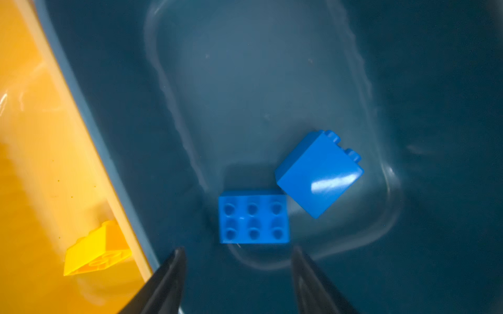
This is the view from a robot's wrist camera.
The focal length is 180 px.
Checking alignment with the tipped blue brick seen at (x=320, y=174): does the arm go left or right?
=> Right
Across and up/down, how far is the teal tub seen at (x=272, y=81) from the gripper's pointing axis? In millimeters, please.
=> Right: 26 mm and up: 76 mm
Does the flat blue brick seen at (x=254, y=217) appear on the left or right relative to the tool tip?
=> Right
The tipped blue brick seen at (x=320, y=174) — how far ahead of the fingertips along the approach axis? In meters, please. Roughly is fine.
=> 0.03 m
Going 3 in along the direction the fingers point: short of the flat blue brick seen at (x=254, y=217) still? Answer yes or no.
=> No
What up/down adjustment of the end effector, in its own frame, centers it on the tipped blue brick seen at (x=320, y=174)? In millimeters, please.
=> Up: 32 mm
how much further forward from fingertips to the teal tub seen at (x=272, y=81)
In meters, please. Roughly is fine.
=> 0.08 m
